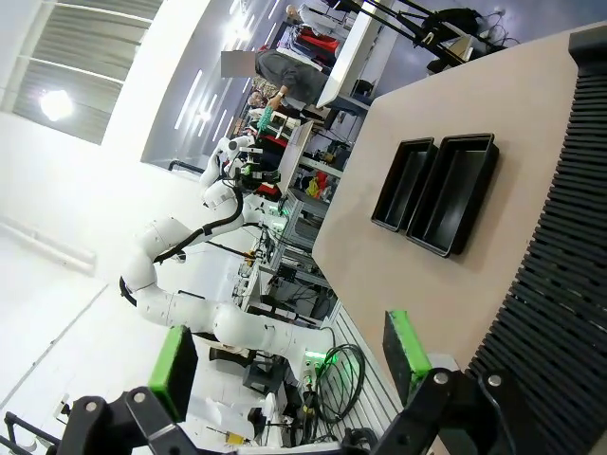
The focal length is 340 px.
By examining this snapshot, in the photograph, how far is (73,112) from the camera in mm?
3710

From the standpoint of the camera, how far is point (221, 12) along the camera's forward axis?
439.9cm

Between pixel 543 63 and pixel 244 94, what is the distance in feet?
23.356

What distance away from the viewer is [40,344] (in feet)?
8.602

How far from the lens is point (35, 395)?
6.810ft

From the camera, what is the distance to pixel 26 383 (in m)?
2.117

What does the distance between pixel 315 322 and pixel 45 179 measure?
160.69 inches

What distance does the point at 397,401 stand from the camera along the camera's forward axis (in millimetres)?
678

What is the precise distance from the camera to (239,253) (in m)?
2.960

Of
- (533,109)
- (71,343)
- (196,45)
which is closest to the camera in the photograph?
(533,109)

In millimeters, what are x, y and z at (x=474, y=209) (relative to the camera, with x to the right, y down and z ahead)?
(238, -38, 442)

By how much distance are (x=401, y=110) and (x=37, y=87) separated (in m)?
5.100

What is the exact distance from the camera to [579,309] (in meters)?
0.229

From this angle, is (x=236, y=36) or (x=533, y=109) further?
(x=236, y=36)

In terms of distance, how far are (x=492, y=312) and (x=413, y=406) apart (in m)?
0.343

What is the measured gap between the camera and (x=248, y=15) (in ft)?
18.498

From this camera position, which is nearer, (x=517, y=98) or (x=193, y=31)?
(x=517, y=98)

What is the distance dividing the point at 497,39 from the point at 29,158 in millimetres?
5449

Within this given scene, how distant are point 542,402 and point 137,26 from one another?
5.108 m

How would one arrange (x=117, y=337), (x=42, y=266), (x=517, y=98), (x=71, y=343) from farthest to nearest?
(x=42, y=266)
(x=117, y=337)
(x=71, y=343)
(x=517, y=98)

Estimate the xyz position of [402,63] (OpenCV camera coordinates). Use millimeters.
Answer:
(1157, -2048, 3612)

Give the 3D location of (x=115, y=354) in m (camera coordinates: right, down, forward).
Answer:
(-2.014, 1.257, 3.118)

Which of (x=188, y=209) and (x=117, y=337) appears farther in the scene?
(x=188, y=209)
